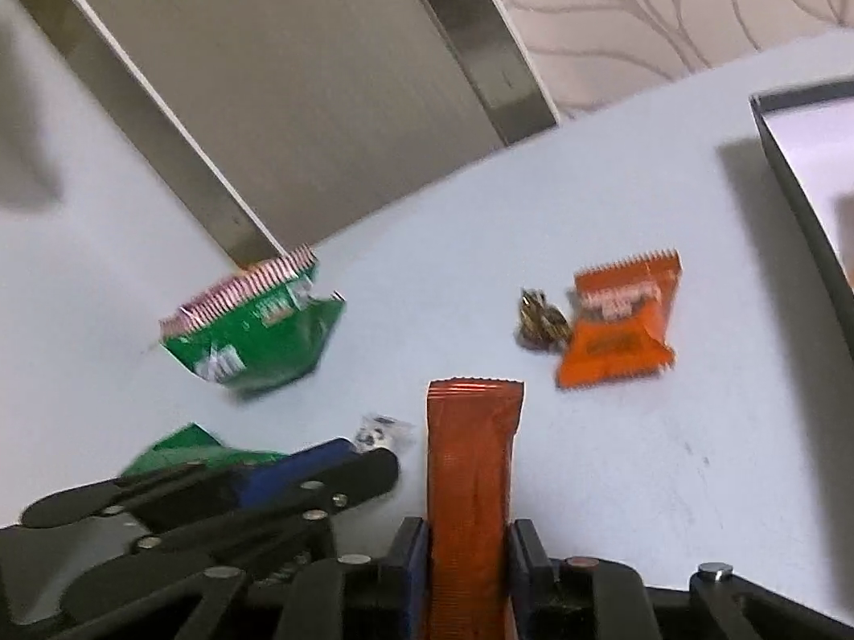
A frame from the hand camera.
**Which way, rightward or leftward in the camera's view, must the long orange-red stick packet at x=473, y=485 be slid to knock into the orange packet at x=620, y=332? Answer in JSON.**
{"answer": "rightward"}

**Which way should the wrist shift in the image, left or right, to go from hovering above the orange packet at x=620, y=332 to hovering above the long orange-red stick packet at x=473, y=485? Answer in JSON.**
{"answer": "left"}

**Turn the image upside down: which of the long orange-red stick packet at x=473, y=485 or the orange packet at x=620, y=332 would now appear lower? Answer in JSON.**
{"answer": "the orange packet"}

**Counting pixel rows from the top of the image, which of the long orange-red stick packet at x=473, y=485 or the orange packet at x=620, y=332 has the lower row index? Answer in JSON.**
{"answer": "the orange packet"}

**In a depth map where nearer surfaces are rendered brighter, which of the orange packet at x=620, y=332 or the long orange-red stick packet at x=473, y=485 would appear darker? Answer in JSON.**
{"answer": "the orange packet"}

